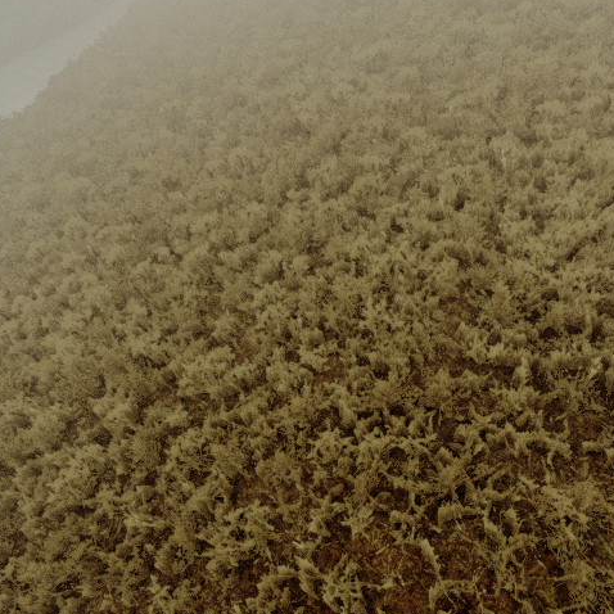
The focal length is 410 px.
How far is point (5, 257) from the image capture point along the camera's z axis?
9.99 m

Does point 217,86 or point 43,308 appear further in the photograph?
point 217,86

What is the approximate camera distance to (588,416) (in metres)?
4.46

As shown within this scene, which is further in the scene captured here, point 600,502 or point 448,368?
point 448,368

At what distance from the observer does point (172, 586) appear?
4.57 metres

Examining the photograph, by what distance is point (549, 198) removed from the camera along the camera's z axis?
660 cm

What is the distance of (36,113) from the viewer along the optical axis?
19.0 m

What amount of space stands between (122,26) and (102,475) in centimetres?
3490

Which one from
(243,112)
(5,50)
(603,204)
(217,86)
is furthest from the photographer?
(5,50)

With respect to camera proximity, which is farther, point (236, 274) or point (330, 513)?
point (236, 274)

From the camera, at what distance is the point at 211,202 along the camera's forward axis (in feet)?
30.2

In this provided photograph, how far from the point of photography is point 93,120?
1588 cm

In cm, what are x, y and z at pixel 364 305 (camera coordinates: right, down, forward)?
(86, -4, 646)

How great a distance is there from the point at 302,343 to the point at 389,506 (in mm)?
2450

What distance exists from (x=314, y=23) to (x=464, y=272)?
13.7 meters

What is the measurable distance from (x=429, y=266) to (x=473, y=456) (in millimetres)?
2587

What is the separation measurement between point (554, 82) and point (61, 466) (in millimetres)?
11398

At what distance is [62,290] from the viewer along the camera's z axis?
8.28 metres

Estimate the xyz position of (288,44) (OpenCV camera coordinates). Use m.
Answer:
(-0.70, -9.38, 14.31)

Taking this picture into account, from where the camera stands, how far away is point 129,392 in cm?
586

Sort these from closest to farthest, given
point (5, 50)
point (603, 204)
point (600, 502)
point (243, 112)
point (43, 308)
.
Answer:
point (600, 502) → point (603, 204) → point (43, 308) → point (243, 112) → point (5, 50)

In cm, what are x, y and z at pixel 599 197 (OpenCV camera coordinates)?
(427, -163, 631)
